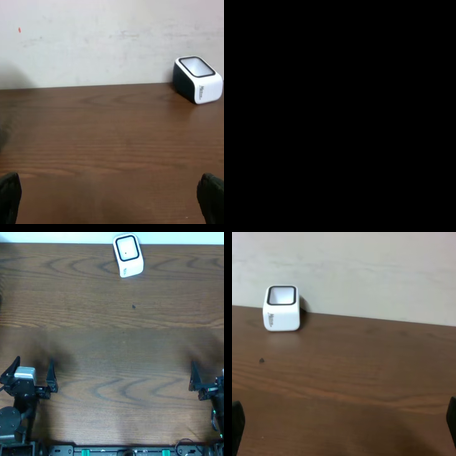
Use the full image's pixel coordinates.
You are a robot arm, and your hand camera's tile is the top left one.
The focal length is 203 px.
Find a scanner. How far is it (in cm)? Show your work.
Pixel: (198, 79)
Edge pixels: (174, 62), (217, 100)
Size in pixels = √((217 - 174)² + (100 - 62)²) = 57 px
Real size ≈ 14.0 cm
Depth = focal length · real size / size in pixels = 203 · 14.0 / 57 = 49.9 cm
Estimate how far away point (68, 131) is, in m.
0.414
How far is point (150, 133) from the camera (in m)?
0.404
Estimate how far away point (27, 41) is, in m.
0.536
